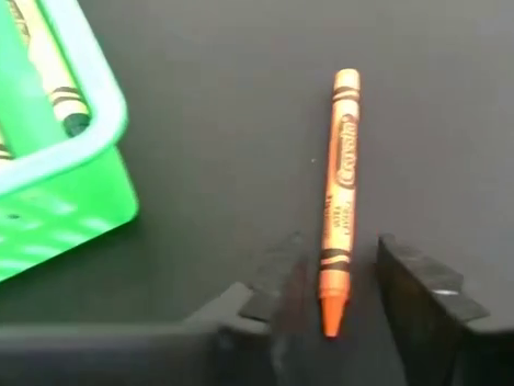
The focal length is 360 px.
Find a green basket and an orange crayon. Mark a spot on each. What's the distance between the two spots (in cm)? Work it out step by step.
Green basket: at (21, 143), depth ≈ 11.0 cm
Orange crayon: at (338, 188), depth ≈ 10.9 cm
Gap in the image plane ≈ 10.0 cm
Depth gap = 11.0 - 10.9 = 0.1 cm
Distance = √(gap in the image plane² + depth gap²) = √(10.0² + 0.1²) = 10.0 cm
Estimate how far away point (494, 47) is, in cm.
14.8
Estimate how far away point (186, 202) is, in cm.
10.9
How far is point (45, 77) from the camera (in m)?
0.108
